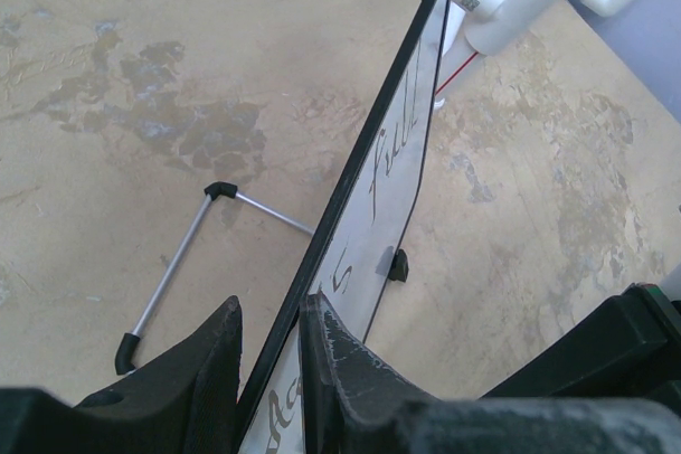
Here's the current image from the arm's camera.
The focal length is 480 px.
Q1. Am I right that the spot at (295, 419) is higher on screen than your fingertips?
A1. No.

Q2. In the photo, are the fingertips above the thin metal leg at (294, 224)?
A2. No.

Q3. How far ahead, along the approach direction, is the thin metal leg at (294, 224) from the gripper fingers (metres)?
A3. Estimated 0.176 metres.

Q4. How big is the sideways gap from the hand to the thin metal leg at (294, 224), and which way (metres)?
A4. 0.001 metres to the right to line up with the thin metal leg at (294, 224).

